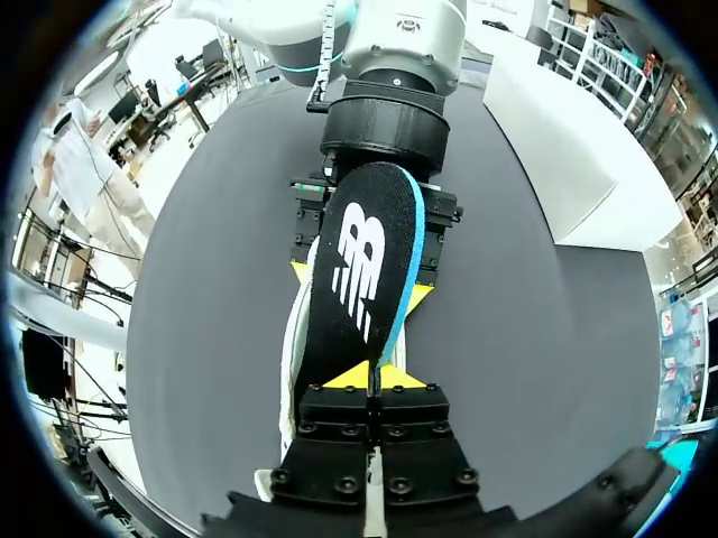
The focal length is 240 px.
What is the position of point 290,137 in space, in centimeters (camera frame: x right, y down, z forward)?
(-15.1, -24.4, 34.3)

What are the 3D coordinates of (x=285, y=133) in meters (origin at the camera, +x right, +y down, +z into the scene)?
(-0.164, -0.258, 0.350)

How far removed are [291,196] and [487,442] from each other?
372 millimetres

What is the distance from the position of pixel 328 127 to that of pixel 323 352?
11.6 cm

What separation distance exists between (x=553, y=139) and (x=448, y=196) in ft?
0.74

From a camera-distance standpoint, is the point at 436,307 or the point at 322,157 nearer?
the point at 436,307

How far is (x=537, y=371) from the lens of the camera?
0.20m

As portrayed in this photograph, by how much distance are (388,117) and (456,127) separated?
1.128 ft

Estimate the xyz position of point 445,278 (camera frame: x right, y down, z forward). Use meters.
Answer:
(0.073, 0.003, 0.239)

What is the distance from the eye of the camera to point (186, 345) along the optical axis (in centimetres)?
21.9

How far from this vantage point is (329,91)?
16.20 inches

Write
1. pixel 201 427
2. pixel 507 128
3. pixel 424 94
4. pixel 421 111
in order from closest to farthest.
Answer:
1. pixel 421 111
2. pixel 424 94
3. pixel 201 427
4. pixel 507 128

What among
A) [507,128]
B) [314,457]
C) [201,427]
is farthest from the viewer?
[507,128]

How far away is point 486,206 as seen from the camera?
27.1cm

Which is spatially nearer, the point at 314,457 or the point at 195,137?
the point at 314,457

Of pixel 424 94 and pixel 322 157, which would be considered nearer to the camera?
pixel 424 94

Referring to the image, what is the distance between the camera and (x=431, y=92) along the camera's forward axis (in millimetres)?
133

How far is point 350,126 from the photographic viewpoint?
8.9cm

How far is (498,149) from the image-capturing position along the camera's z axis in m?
0.31

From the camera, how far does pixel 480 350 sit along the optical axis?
0.689 ft

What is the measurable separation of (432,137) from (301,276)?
0.14 metres

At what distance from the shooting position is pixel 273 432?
0.609 ft

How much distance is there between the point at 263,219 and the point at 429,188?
221 mm
